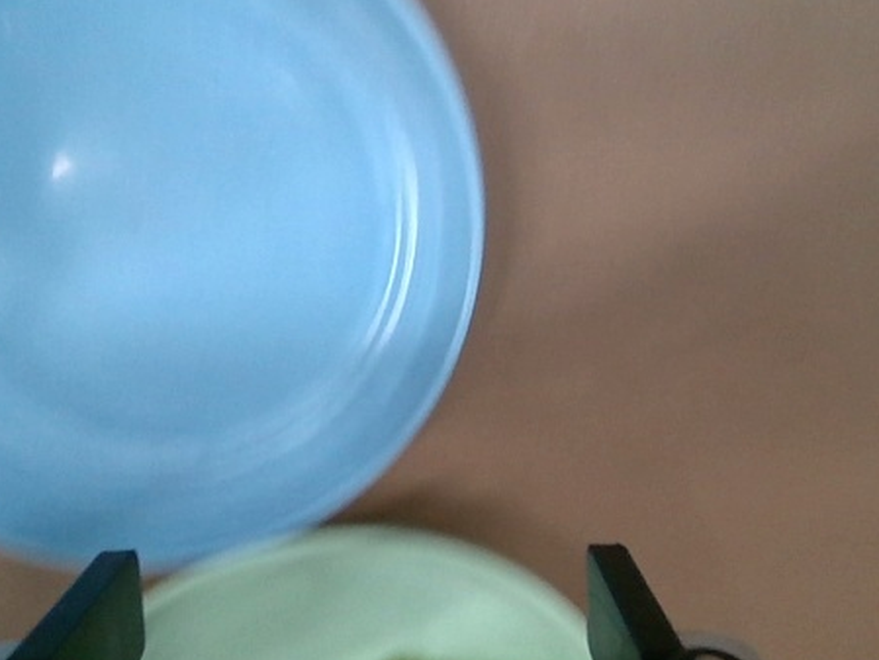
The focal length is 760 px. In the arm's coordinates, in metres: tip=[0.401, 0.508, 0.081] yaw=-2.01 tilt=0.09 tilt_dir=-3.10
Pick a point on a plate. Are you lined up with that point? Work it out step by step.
Plate: at (136, 185)
Where the gripper would land: (370, 444)
Error right in the image ≈ -0.068 m
Error up in the image ≈ 0.075 m
Image right, in the arm's axes = (cos(yaw), sin(yaw)) = (cos(-2.01), sin(-2.01)) = (-0.425, -0.905)
Image up, in the arm's axes = (-sin(yaw), cos(yaw)) = (0.905, -0.425)
Move = error right × image right + error up × image up = -0.068 × (-0.425, -0.905) + 0.075 × (0.905, -0.425) = (0.097, 0.030) m
Goal = tip + move = (0.401, 0.508) + (0.097, 0.030) = (0.498, 0.538) m
Distance to move = √(0.097² + 0.030²) = 0.102 m
Lined up (within 0.02 m)? 0.102 ≥ 0.02, so no
